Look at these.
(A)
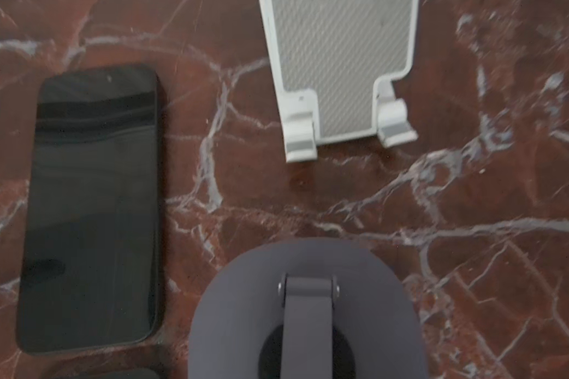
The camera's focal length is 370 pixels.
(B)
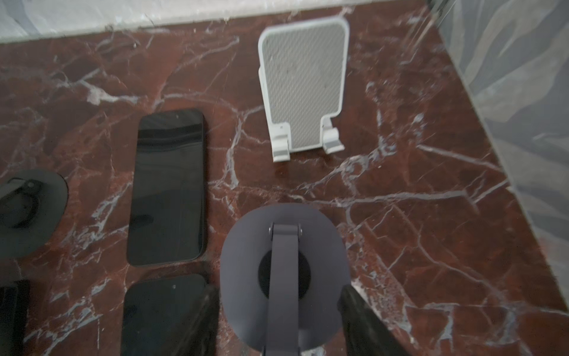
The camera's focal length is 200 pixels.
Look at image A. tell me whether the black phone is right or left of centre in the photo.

left

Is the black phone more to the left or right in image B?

left

